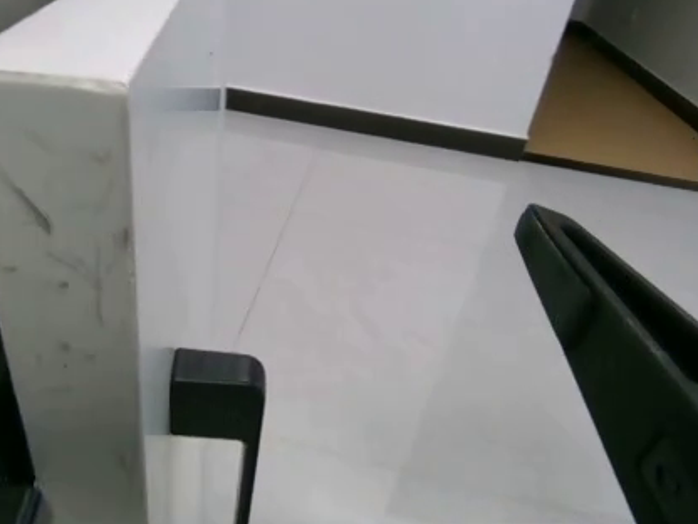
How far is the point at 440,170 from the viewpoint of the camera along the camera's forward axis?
1702 mm

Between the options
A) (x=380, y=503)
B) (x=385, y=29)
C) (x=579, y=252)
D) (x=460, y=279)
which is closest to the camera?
(x=579, y=252)

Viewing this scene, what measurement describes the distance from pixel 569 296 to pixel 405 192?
1.452 meters

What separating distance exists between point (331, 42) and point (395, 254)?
2.627 feet

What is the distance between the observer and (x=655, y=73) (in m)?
2.606

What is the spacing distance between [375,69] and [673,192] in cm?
102.7

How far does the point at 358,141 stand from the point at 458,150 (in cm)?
34.3

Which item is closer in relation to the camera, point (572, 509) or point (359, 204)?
point (572, 509)

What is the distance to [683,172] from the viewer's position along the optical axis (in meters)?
1.968

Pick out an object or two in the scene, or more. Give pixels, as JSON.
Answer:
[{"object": "black handle", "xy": [215, 397]}]

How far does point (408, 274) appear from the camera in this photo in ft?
4.050

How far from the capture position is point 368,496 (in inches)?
29.14

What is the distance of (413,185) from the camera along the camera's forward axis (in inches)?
62.39

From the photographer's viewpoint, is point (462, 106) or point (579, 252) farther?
point (462, 106)

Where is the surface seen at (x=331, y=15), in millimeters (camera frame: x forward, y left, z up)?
(1665, 58, 746)

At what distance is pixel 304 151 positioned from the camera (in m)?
1.620

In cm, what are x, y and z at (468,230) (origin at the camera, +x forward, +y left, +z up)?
(144.9, -29.8, 7.9)

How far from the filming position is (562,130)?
2.035 m
